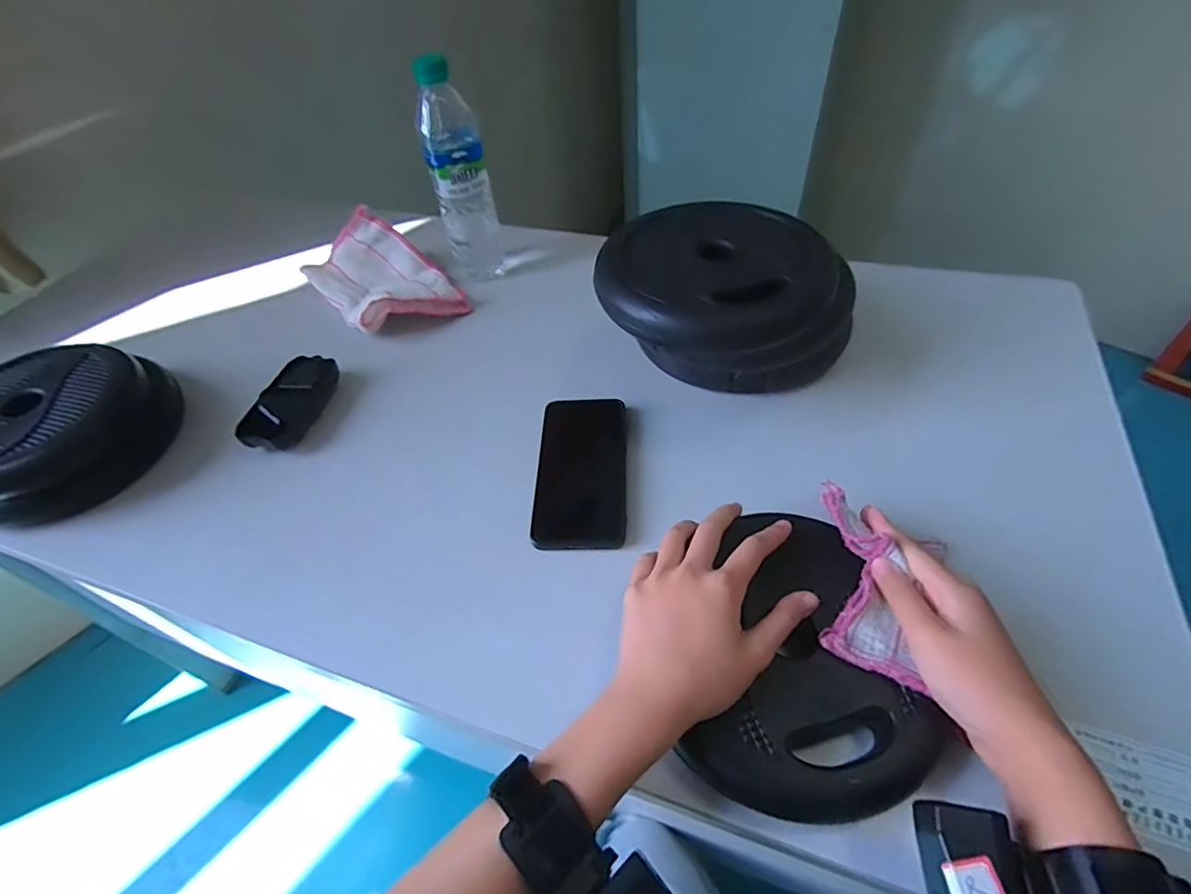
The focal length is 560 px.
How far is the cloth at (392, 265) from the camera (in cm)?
64.9
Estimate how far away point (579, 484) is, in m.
0.465
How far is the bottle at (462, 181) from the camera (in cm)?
61.6
